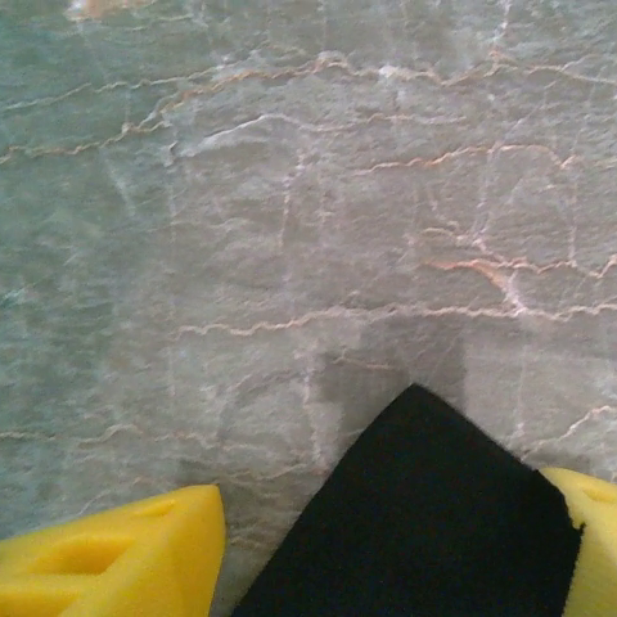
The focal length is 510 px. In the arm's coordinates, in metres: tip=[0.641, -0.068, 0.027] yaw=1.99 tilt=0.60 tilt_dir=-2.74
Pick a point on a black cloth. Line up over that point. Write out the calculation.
Black cloth: at (429, 523)
Spot straight below the gripper: (374, 491)
Error right in the picture ~ 0.011 m
Error up in the picture ~ -0.006 m
Picture right, in the arm's axes = (cos(yaw), sin(yaw)) = (cos(1.99), sin(1.99)) = (-0.407, 0.913)
Picture up, in the arm's axes = (-sin(yaw), cos(yaw)) = (-0.913, -0.407)
Move = error right * picture right + error up * picture up = 0.011 * (-0.407, 0.913) + (-0.006) * (-0.913, -0.407) = (0.001, 0.012) m
Target = tip + move = (0.641, -0.068) + (0.001, 0.012) = (0.642, -0.056) m
Distance to move = sqrt(0.001**2 + 0.012**2) = 0.012 m
Lined up to begin with (within 0.02 m)? 0.012 < 0.02, so yes
